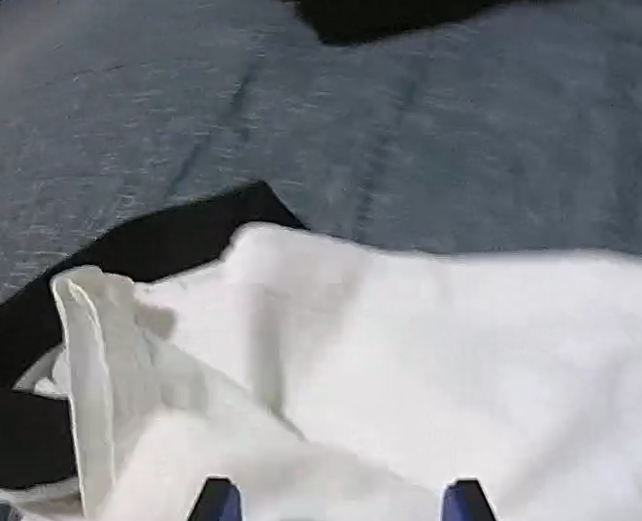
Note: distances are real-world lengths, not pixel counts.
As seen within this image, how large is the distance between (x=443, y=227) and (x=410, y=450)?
0.316 ft

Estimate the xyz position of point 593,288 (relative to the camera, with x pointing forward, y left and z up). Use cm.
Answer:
(18.7, -9.2, -0.8)

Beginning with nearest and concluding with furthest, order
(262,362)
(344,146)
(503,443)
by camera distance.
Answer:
(503,443), (262,362), (344,146)

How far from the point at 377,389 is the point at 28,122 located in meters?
0.387

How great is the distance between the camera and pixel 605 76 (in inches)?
10.58

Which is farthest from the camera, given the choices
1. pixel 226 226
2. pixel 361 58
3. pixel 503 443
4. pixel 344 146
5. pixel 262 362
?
pixel 361 58

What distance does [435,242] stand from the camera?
0.758ft

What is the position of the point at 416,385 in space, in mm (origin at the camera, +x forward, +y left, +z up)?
(186, -30, -40)

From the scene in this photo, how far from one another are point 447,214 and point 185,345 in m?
0.115

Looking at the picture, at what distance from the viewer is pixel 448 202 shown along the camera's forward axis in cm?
24.4

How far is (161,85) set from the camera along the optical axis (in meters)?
0.392

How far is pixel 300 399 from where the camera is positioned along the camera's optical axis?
195mm

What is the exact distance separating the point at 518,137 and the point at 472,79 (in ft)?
0.181

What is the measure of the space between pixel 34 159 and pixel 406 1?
27.1 cm

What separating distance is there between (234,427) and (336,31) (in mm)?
264

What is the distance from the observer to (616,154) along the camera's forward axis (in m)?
0.234

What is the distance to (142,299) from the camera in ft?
0.739

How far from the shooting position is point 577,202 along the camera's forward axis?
223 mm

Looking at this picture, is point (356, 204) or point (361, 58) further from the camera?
point (361, 58)

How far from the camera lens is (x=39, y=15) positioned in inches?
24.97

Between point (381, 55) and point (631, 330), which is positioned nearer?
point (631, 330)

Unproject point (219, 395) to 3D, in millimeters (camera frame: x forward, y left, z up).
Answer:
(185, 33, -42)
